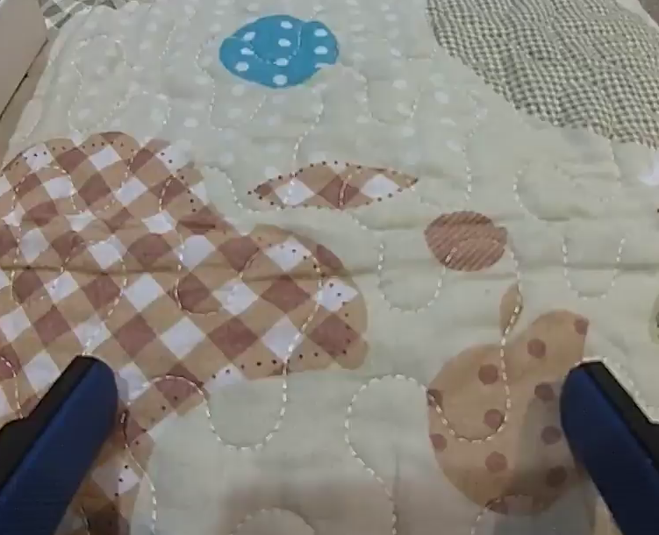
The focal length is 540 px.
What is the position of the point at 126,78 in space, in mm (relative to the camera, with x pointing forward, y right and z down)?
(167, -70, -64)

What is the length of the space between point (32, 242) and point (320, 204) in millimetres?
81

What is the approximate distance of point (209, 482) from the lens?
104 millimetres

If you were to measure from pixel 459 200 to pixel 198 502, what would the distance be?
98mm

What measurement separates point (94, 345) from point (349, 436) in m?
0.063

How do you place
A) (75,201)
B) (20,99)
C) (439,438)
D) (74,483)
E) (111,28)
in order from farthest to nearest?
1. (111,28)
2. (20,99)
3. (75,201)
4. (439,438)
5. (74,483)

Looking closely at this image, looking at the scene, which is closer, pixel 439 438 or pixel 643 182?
pixel 439 438

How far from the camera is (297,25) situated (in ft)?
0.594

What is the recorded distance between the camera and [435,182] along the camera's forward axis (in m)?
0.143

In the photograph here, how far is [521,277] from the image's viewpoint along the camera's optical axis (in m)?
0.127

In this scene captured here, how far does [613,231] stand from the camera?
0.133 meters

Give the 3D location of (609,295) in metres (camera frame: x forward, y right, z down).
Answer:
(0.124, 0.071, 0.008)

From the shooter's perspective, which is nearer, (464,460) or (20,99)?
(464,460)

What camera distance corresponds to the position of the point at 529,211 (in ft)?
0.450

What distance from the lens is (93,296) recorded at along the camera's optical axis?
12.6cm

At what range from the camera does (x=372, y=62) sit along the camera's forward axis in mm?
169

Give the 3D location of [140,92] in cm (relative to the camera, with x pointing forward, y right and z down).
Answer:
(16.4, -6.3, -5.7)

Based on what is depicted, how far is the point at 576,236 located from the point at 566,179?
0.020 meters

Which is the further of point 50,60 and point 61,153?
point 50,60

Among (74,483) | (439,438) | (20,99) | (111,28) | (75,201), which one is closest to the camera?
(74,483)

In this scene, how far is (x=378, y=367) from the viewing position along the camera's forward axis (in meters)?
0.117

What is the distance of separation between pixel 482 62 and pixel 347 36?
0.048 m

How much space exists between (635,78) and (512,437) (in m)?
0.141
